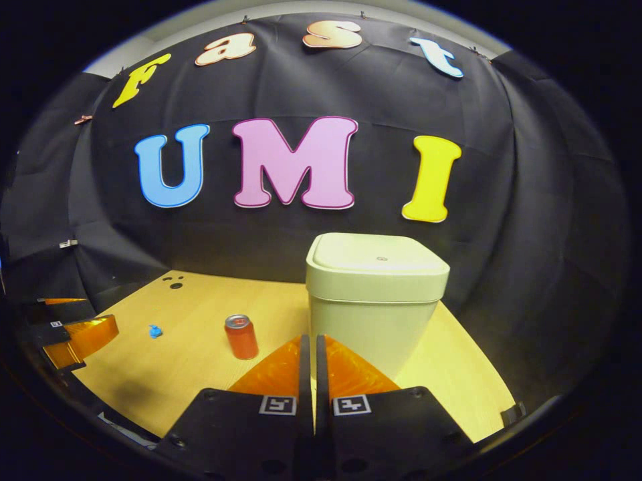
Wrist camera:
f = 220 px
- Would you say the pop can near <241, 337> lies more than 21 inches from where the camera is? (Y/N)
- N
- What depth would a depth sensor at the camera report for the wooden desktop near <184, 361> (inches)?
- 13.3 inches
- How far from the camera would you say the spot at pixel <263, 187> is (inches)?
- 22.9 inches
- So how far away from us is the spot at pixel <170, 141> in this picture (inches)?
- 19.3 inches
